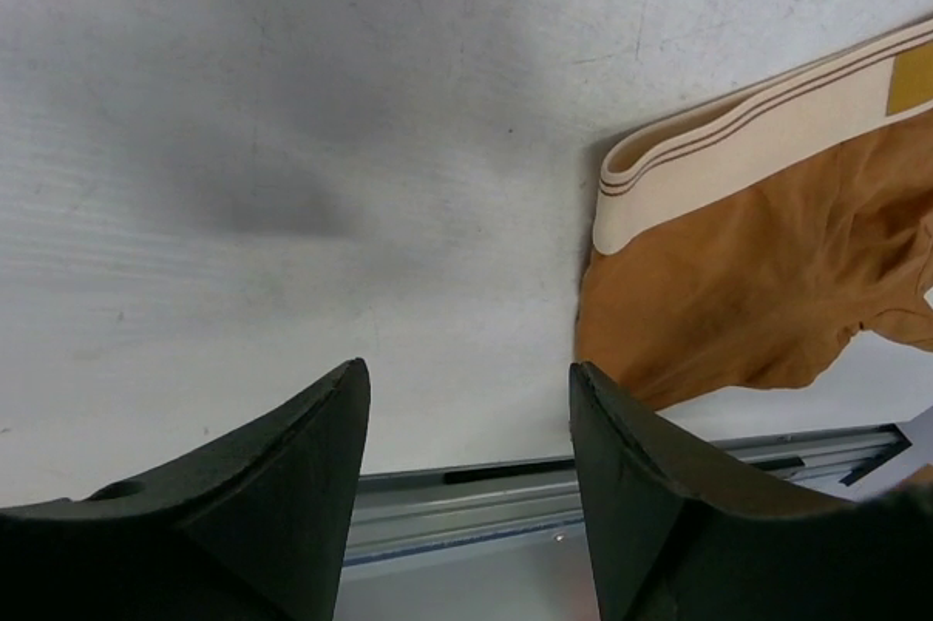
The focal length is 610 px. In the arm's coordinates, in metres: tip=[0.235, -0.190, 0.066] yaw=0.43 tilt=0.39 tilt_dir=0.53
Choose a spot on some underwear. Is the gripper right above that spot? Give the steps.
Underwear: pixel (780, 220)
Spot straight below the gripper: (409, 234)
Error right in the picture ≈ 0.152 m
Error up in the picture ≈ -0.040 m, ignoring height (the point only appears above the landing spot because of the viewpoint)
Picture right, in the arm's axes = (cos(yaw), sin(yaw)) = (cos(0.43), sin(0.43)) = (0.909, 0.417)
Picture up, in the arm's axes = (-sin(yaw), cos(yaw)) = (-0.417, 0.909)
Move = error right × picture right + error up × picture up = 0.152 × (0.909, 0.417) + (-0.040) × (-0.417, 0.909) = (0.155, 0.027) m
Target = tip + move = (0.235, -0.190) + (0.155, 0.027) = (0.390, -0.163) m
Distance to move = √(0.155² + 0.027²) = 0.157 m
Lined up (within 0.02 m)? 0.157 ≥ 0.02, so no
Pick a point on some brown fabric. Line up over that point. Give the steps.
Brown fabric: pixel (746, 292)
Spot straight below the gripper: (409, 234)
Error right in the picture ≈ 0.153 m
Error up in the picture ≈ -0.086 m
Picture right, in the arm's axes = (cos(yaw), sin(yaw)) = (cos(0.43), sin(0.43)) = (0.909, 0.417)
Picture up, in the arm's axes = (-sin(yaw), cos(yaw)) = (-0.417, 0.909)
Move = error right × picture right + error up × picture up = 0.153 × (0.909, 0.417) + (-0.086) × (-0.417, 0.909) = (0.175, -0.014) m
Target = tip + move = (0.235, -0.190) + (0.175, -0.014) = (0.410, -0.204) m
Distance to move = √(0.175² + (-0.014)²) = 0.176 m
Lined up before the move (within 0.02 m)? 0.176 ≥ 0.02, so no
